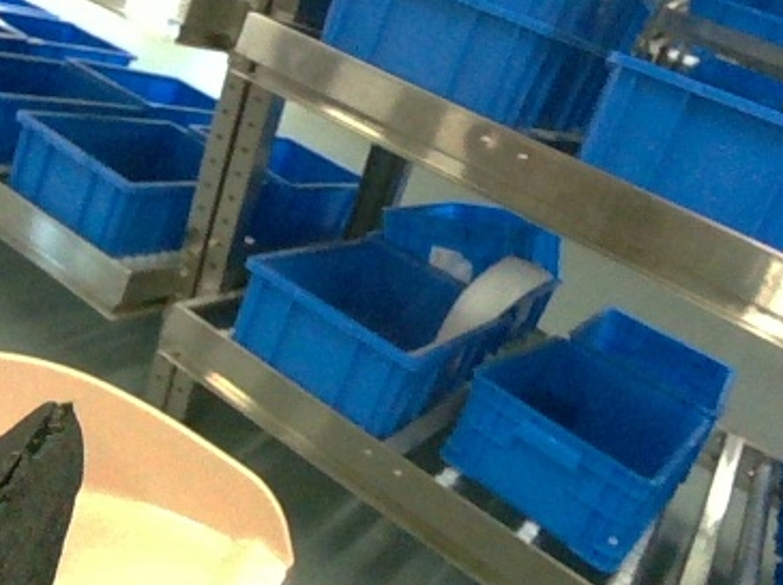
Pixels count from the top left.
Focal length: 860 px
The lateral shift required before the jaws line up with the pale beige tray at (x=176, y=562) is 7.9 cm to the left.
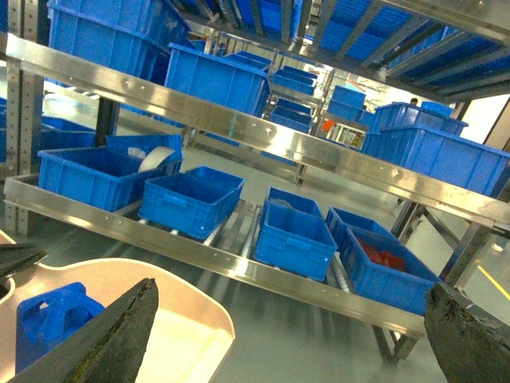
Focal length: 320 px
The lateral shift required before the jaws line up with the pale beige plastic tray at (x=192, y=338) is 8.1 cm to the left.
